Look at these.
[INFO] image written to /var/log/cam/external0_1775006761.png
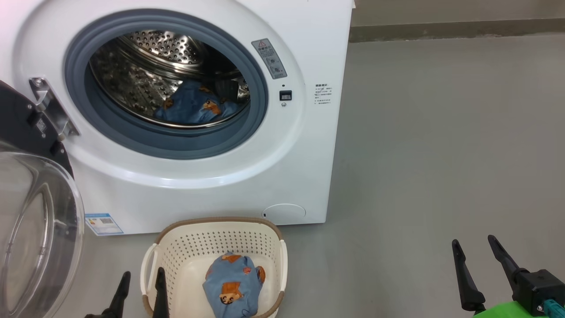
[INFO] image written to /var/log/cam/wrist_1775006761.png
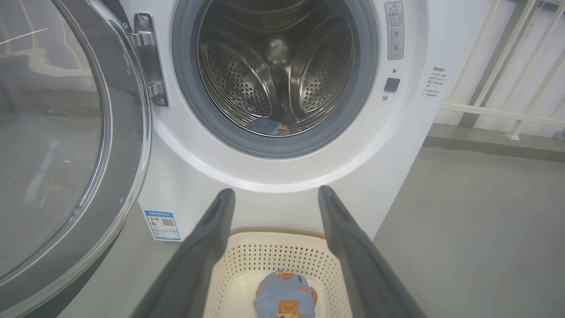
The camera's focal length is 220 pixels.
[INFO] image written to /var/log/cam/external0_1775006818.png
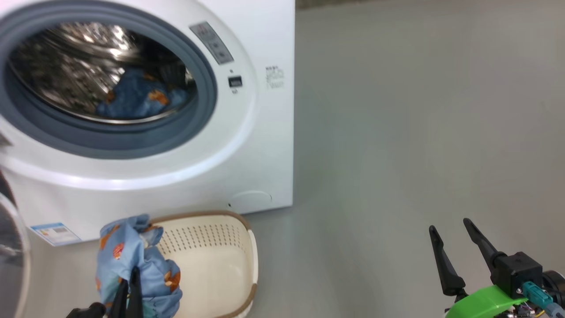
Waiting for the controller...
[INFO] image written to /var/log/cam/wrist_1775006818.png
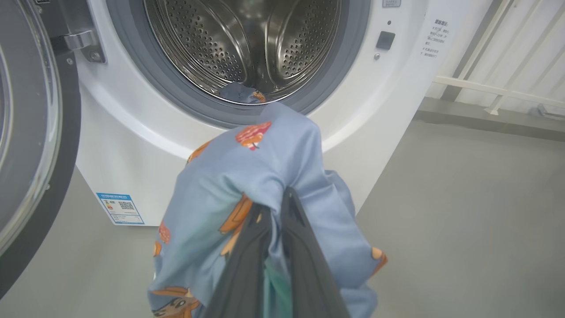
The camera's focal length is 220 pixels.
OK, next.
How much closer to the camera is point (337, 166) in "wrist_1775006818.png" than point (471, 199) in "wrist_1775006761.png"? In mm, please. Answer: 451 mm
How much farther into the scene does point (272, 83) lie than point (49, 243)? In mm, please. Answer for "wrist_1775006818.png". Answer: approx. 208 mm
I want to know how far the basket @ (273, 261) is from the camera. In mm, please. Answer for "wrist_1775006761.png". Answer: approx. 530 mm
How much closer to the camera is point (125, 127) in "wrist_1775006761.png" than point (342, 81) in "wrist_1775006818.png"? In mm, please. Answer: 98 mm
